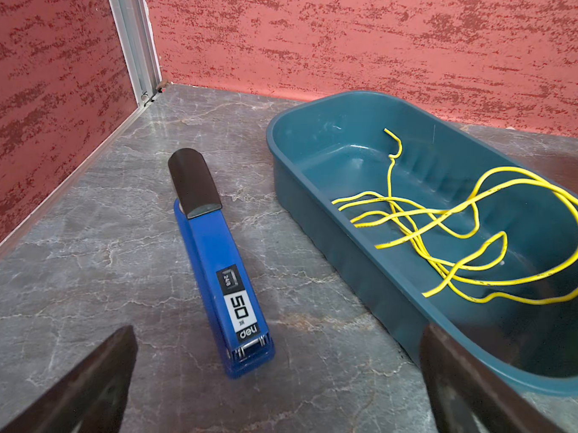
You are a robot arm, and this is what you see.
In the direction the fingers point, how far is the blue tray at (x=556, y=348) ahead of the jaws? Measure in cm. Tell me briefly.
Close to 4.6 centimetres.

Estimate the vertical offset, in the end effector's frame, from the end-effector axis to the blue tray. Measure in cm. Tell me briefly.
7.4 centimetres down.

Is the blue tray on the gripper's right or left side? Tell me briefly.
I'm going with right.

